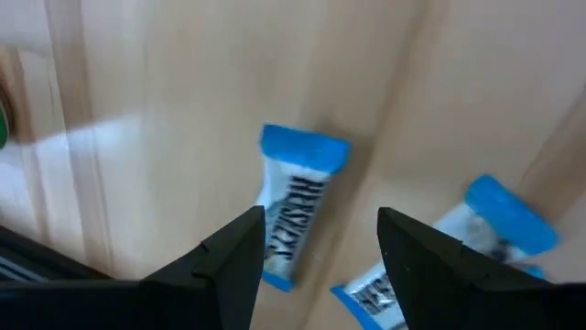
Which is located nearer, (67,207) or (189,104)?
(189,104)

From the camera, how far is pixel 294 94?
0.120 metres

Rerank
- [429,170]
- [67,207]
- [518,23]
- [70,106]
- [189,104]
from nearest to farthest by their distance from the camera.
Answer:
1. [518,23]
2. [429,170]
3. [189,104]
4. [70,106]
5. [67,207]

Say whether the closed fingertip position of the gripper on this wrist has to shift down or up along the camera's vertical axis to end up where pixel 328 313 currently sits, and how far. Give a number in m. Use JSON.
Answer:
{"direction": "down", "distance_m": 0.063}

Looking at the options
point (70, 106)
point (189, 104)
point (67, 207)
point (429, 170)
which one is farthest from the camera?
point (67, 207)

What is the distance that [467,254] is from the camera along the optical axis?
0.229 feet

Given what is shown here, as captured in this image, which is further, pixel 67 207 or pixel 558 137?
pixel 67 207

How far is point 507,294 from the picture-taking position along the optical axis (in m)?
0.049

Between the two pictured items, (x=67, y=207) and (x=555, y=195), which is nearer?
(x=555, y=195)

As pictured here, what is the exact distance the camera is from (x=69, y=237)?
21.2 centimetres

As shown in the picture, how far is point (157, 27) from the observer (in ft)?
0.411

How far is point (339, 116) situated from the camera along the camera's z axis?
0.118m

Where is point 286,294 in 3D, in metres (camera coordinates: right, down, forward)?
(-0.005, 0.072, 0.169)

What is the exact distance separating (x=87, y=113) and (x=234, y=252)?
140 millimetres

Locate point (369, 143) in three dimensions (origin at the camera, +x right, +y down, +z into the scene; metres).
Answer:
(0.029, -0.010, 0.119)

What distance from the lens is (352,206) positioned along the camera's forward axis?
0.133 m

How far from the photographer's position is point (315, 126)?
0.402 feet

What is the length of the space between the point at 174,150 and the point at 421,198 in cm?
11.9

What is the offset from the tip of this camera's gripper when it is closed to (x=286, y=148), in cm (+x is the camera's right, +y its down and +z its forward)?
(-1.4, -2.7, 0.6)

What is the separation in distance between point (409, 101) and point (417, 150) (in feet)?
0.064

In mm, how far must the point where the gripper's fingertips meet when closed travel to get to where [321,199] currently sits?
26

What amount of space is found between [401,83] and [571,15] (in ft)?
0.161

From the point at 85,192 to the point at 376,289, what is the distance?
182 millimetres

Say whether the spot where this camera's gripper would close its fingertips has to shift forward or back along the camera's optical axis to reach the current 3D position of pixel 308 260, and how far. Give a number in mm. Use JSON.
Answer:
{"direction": "forward", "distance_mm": 44}

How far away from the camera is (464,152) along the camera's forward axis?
109 mm

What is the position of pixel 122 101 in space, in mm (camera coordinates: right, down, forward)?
(-87, -33, 147)

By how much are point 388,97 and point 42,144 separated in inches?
7.88
